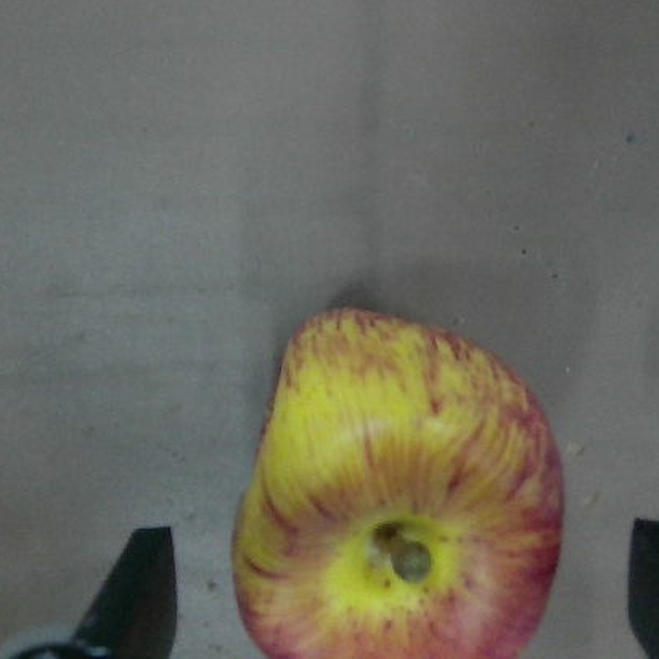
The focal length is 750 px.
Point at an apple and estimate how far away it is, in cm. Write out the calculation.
Pixel: (397, 534)
Opposite edges: (251, 483), (561, 483)
Size in the image = 561 - 251 = 310 px
Physical size ~ 5.4 cm
Depth = focal length * physical size / size in the image = 750 * 5.4 / 310 = 13.1 cm
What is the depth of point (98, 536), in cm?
19.2
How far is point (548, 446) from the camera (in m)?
0.14
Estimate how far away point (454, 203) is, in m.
0.18
